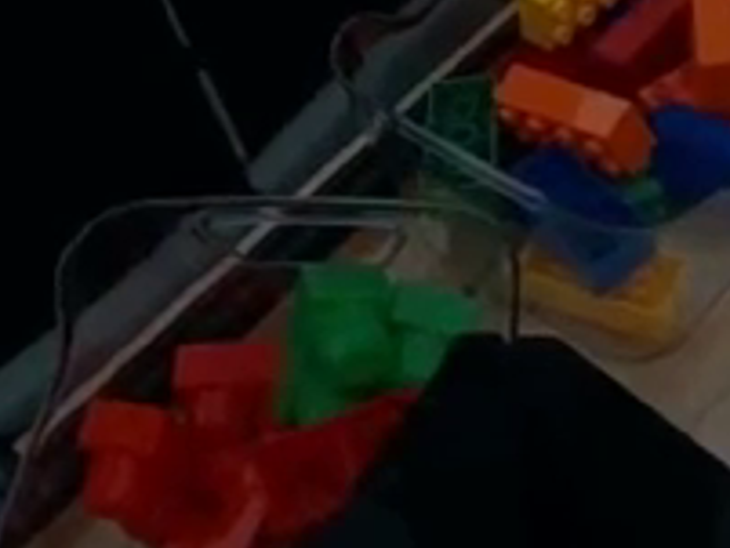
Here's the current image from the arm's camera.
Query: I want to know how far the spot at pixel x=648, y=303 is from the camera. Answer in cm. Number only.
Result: 47.7
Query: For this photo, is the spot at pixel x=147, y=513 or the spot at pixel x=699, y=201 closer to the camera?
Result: spot at pixel x=147, y=513
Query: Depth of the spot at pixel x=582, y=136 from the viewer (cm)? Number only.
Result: 48.3
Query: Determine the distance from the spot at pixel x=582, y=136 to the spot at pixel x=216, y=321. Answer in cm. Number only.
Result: 17.6
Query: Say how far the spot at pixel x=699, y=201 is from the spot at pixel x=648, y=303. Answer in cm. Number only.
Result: 6.2
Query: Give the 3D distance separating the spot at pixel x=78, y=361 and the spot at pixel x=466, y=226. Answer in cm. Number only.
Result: 17.5
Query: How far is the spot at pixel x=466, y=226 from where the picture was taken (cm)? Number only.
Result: 51.1
